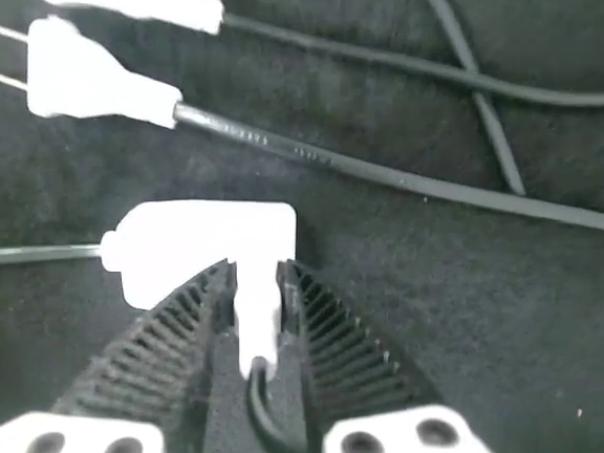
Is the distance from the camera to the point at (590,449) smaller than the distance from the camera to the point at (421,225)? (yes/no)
no
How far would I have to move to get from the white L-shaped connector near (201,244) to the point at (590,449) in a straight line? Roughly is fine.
about 152 millimetres
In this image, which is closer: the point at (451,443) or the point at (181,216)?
the point at (451,443)
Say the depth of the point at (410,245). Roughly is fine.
about 144 millimetres
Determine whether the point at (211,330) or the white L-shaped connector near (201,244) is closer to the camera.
the point at (211,330)
